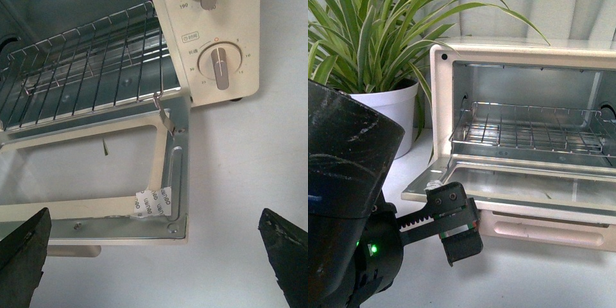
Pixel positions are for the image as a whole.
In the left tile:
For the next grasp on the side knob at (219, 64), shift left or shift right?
right
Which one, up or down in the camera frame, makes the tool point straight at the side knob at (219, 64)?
up
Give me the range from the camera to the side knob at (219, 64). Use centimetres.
20.9 centimetres
